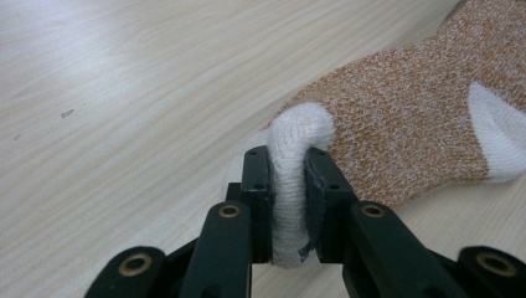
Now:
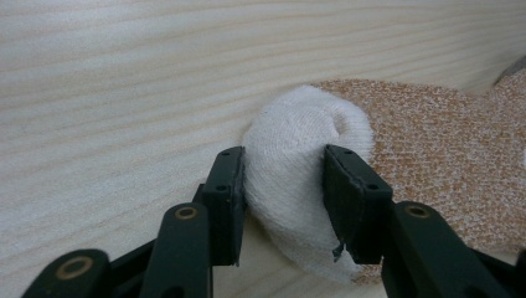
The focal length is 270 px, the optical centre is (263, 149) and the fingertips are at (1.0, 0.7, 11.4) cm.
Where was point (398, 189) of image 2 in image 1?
[353, 165]
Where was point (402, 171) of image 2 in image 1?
[359, 148]
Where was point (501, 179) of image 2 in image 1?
[443, 123]
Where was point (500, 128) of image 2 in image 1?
[446, 70]
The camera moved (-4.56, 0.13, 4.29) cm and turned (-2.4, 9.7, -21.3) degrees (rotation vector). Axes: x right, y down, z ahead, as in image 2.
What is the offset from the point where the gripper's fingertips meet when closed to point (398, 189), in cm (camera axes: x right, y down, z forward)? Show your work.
Same point in image 1: (353, 165)
Lens distortion: small
With the camera's turn undone = (353, 165) rotated by (2.4, -9.7, 21.3) degrees = (296, 176)
Shift in x = 296 - 398 = -102 px
Pixels from centre = 296 - 263 = 33 px
Depth = (focal length * move right - pixels from centre * move ahead) / shift = (270 * (-4.56) - 33 * 4.29) / (-102) = (-1231.2 - 141.57) / (-102) = -1372.77 / (-102) = 13.5 cm
Right of the camera = (x - centre x) * depth / focal length = (398 - 263) * 13.5 / 270 = 6.8 cm
Down from the camera = (y - centre y) * depth / focal length = (189 - 149) * 13.5 / 270 = 2.0 cm
Offset = (right, down, depth) - fingertips = (6.8, 2.0, 13.5) - (1.0, 0.7, 11.4) = (5.8, 1.3, 2.1) cm
Between the fingers? no
